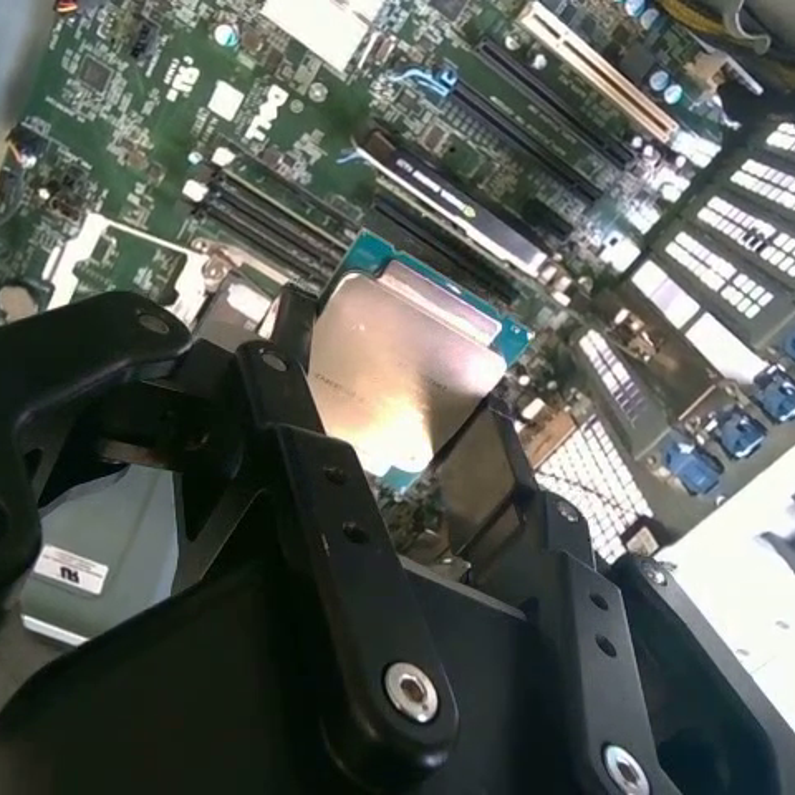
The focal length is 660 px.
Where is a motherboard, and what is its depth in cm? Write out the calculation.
Pixel: (201, 139)
Opposite edges: (8, 167), (694, 159)
Span in pixels = √((694 − 8)² + (167 − 159)²) = 686 px
Real span ≈ 32.8 cm
Distance from the camera = focal length × real span / span in pixels = 660 × 32.8 / 686 = 31.6 cm
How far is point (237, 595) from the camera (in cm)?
7.4
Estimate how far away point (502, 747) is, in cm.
6.9
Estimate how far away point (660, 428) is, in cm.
26.8
